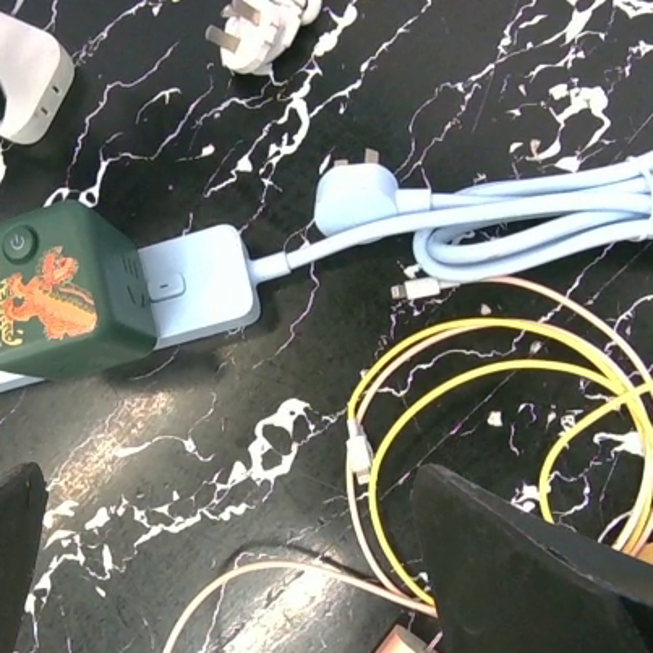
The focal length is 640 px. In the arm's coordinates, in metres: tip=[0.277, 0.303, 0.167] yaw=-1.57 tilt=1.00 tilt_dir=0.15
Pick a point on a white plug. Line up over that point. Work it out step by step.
White plug: pixel (263, 28)
Going straight down, the gripper lands at: (305, 474)
Offset right in the image ~ -0.011 m
Offset up in the image ~ 0.202 m
Image right, in the arm's axes = (cos(yaw), sin(yaw)) = (cos(-1.57), sin(-1.57)) = (0.001, -1.000)
Image up, in the arm's axes = (-sin(yaw), cos(yaw)) = (1.000, 0.001)
Move = offset right * image right + offset up * image up = -0.011 * (0.001, -1.000) + 0.202 * (1.000, 0.001) = (0.202, 0.011) m
Target = tip + move = (0.277, 0.303) + (0.202, 0.011) = (0.479, 0.314) m
Length of the move = sqrt(0.202**2 + 0.011**2) = 0.202 m
Lined up before the move (within 0.02 m)? 0.202 >= 0.02, so no
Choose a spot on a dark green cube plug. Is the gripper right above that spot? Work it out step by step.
Dark green cube plug: pixel (60, 307)
Going straight down, the gripper lands at: (305, 474)
Offset right in the image ~ -0.079 m
Offset up in the image ~ 0.062 m
Image right, in the arm's axes = (cos(yaw), sin(yaw)) = (cos(-1.57), sin(-1.57)) = (0.001, -1.000)
Image up, in the arm's axes = (-sin(yaw), cos(yaw)) = (1.000, 0.001)
Move = offset right * image right + offset up * image up = -0.079 * (0.001, -1.000) + 0.062 * (1.000, 0.001) = (0.062, 0.079) m
Target = tip + move = (0.277, 0.303) + (0.062, 0.079) = (0.339, 0.382) m
Length of the move = sqrt(0.062**2 + 0.079**2) = 0.100 m
Lined up (within 0.02 m)? 0.100 >= 0.02, so no
